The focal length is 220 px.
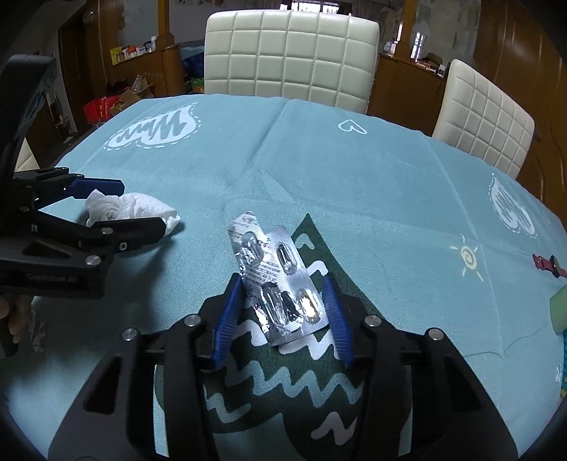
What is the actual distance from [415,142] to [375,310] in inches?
11.41

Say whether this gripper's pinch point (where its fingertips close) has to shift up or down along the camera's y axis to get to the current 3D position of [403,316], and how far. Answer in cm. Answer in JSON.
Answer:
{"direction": "down", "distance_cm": 2.2}

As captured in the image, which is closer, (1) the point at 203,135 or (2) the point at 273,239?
(2) the point at 273,239

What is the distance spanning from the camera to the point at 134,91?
4.663 ft

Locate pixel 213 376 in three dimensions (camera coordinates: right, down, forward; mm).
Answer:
(-37, 79, 93)

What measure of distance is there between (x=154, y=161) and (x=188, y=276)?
155 mm

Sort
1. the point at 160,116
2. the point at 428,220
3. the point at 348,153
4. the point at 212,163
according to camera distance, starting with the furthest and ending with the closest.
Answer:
the point at 160,116
the point at 348,153
the point at 212,163
the point at 428,220

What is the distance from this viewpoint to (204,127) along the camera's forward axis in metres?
0.26

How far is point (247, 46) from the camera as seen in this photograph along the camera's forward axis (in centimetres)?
36.2

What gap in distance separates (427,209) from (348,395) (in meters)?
0.18

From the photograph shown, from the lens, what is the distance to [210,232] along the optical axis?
0.500 ft

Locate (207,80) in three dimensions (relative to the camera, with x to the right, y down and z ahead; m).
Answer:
(-0.186, -0.360, 0.425)

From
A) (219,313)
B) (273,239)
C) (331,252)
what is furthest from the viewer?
(331,252)

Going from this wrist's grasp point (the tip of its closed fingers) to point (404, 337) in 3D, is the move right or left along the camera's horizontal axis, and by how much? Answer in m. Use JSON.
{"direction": "right", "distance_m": 0.047}

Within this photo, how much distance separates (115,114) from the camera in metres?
1.50

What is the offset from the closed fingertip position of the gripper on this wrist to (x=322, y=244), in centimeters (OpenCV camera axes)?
(2.7, -2.5, 2.3)

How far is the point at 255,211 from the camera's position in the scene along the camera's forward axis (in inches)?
6.58

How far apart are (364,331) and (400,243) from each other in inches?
4.25

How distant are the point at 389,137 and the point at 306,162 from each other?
167mm

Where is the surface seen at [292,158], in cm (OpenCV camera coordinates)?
(1.0, -7.0, 21.7)

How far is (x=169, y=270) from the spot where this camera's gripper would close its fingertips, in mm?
77

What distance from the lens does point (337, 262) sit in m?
0.14

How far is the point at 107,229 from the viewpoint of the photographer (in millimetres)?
90

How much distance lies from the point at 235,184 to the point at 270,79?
375mm

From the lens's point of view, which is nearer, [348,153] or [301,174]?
[301,174]

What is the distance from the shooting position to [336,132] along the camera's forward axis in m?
0.27

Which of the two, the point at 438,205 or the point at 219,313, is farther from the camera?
the point at 438,205
